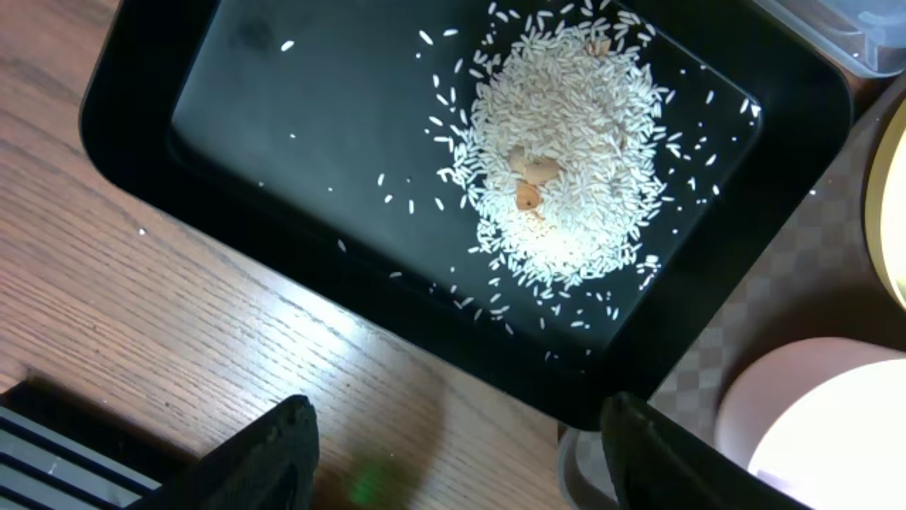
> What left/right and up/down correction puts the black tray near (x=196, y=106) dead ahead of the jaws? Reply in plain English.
The sideways and vertical offset from the gripper's axis to the black tray is 121 millimetres left and 41 millimetres up.
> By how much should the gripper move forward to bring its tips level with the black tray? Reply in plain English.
The forward offset of the black tray from the gripper's fingertips along the approach axis is 151 millimetres.
